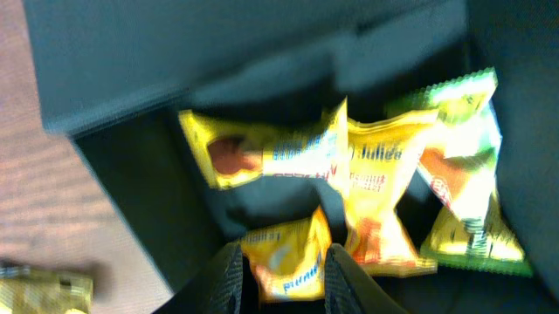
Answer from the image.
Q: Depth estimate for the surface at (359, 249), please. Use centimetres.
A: about 18.7 cm
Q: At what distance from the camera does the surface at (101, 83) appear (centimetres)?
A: about 10.6 cm
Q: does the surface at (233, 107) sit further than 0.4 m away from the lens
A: no
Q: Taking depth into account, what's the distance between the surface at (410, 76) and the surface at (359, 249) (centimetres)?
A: about 11.5 cm
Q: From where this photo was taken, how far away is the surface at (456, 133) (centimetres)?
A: about 15.8 cm
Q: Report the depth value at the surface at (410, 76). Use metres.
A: about 0.173 m
